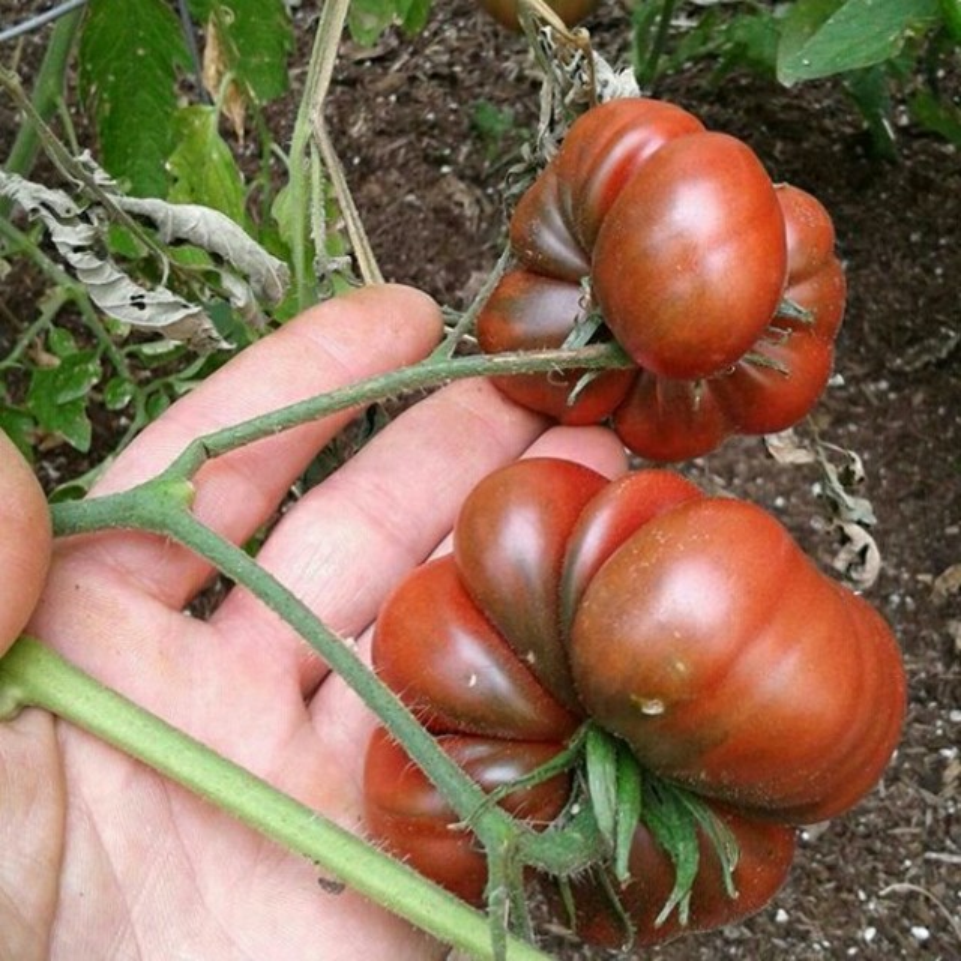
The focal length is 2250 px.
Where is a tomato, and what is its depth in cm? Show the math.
Pixel: (635, 670)
Opposite edges: (374, 638), (901, 715)
Size in the image = √((901 - 374)² + (715 - 638)²) = 533 px
Real size ≈ 9.7 cm
Distance from the camera = focal length × real size / size in the image = 2250 × 9.7 / 533 = 40.9 cm
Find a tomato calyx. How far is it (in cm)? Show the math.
Pixel: (655, 816)
Opposite edges: (584, 738), (730, 898)
Size in the image = √((730 - 584)² + (898 - 738)²) = 217 px
Real size ≈ 3.9 cm
Distance from the camera = focal length × real size / size in the image = 2250 × 3.9 / 217 = 40.4 cm
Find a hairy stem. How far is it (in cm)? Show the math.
Pixel: (392, 388)
Opposite edges: (171, 464), (617, 347)
Size in the image = √((617 - 171)² + (464 - 347)²) = 461 px
Real size ≈ 8.9 cm
Distance from the camera = focal length × real size / size in the image = 2250 × 8.9 / 461 = 43.4 cm
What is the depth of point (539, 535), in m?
0.420
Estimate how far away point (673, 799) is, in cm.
41.3
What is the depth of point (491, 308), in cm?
48.0
